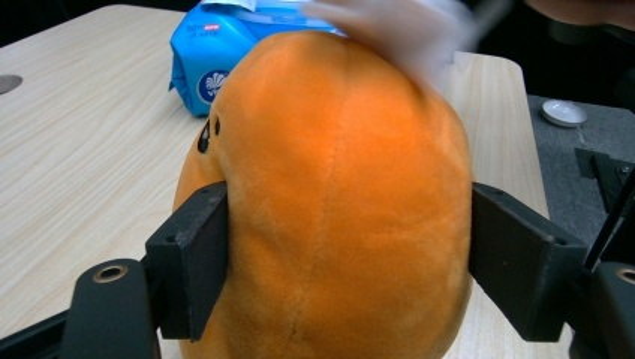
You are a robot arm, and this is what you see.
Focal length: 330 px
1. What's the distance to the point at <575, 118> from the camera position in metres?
1.312 meters.
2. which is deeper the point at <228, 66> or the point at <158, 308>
The point at <228, 66>.
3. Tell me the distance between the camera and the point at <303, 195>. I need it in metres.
0.072 meters.
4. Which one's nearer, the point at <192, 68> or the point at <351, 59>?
The point at <351, 59>.
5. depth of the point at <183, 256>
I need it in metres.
0.062 meters.
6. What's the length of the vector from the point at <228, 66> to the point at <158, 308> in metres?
0.230 meters.
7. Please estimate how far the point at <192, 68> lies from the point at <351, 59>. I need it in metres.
0.214 meters.
